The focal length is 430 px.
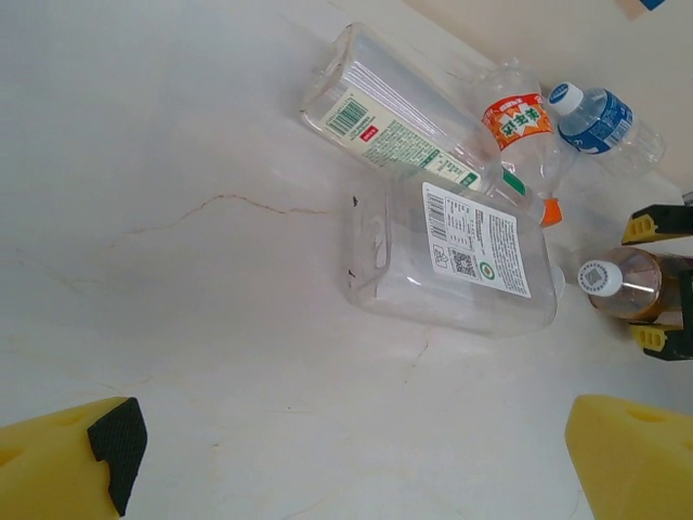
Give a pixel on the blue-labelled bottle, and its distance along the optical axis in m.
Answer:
(606, 117), 0.469 m

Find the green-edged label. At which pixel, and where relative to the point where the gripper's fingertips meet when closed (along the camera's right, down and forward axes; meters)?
(390, 125), offset (0.025, -0.116, 0.164)

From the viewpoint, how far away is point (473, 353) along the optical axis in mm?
297

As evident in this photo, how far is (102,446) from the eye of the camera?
0.264 feet

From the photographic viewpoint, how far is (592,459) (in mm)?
85

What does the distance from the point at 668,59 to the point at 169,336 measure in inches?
23.59

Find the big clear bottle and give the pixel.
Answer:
(455, 260)

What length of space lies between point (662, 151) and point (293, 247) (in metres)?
0.50

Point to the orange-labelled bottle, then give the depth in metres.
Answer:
(518,125), 0.361 metres

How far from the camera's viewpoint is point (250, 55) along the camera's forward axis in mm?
289

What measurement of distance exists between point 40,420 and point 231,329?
0.438 ft

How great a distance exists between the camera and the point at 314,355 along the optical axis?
0.23 meters

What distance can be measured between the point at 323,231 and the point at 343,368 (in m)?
0.08

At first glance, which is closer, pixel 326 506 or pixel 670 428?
pixel 670 428

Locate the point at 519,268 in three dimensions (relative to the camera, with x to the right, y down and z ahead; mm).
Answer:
(112, 6, 277)

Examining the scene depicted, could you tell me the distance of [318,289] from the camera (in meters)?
0.25

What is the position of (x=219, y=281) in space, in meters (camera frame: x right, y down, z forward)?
(-0.066, 0.011, 0.218)

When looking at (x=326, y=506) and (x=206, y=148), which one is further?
(x=206, y=148)

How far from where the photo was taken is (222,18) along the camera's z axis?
287 millimetres

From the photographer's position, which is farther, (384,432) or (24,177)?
(384,432)

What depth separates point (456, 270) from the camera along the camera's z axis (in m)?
0.24
